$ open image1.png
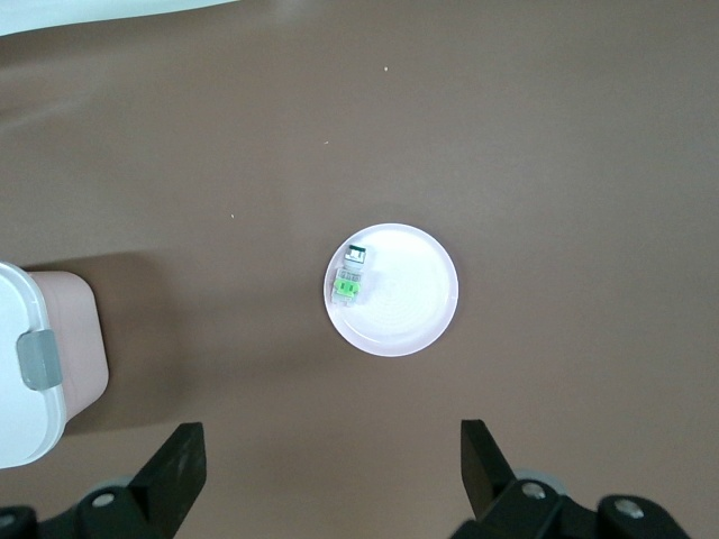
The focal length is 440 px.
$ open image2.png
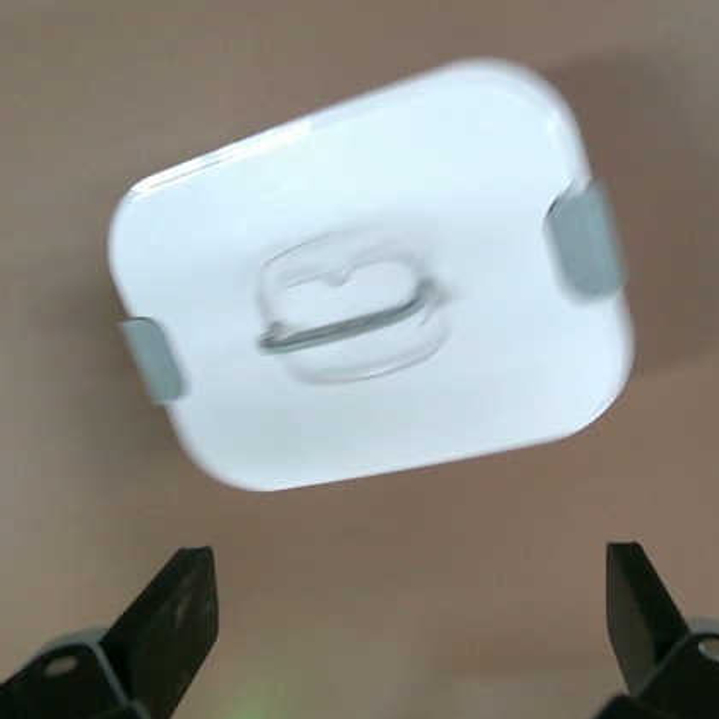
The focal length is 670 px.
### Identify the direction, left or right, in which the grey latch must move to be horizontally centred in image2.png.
left

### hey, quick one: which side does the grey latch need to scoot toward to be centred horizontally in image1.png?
right

